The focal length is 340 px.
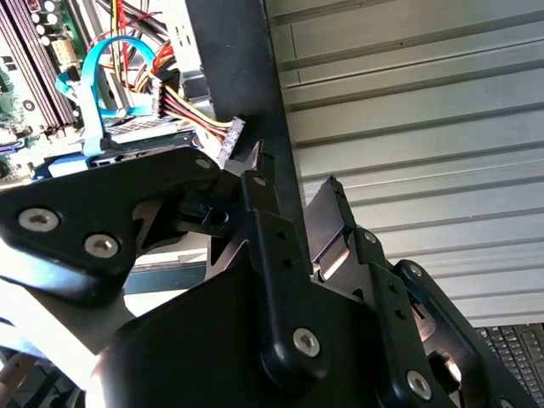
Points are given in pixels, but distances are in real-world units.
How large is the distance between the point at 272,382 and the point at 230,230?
0.057 metres

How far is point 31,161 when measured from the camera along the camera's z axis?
36.8 centimetres

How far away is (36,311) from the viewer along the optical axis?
63 mm

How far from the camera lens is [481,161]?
0.349m

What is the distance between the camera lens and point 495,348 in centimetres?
56.7

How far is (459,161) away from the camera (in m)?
0.351

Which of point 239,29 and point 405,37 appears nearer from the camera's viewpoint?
point 239,29

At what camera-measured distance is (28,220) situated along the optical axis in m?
0.065

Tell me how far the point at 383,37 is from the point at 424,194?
0.170 metres

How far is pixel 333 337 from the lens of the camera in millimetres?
78

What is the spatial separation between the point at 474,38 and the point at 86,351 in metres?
0.363

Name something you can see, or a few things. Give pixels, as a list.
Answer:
- wire plug [230,140]

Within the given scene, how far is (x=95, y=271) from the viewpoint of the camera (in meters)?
0.063

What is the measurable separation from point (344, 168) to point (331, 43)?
12.6cm

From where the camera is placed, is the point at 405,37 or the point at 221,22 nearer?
the point at 221,22

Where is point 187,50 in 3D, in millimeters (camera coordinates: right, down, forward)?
(-40, -73, 161)

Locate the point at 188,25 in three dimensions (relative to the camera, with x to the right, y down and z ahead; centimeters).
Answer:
(-3.8, -8.3, 15.5)

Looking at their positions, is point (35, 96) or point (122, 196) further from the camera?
point (35, 96)
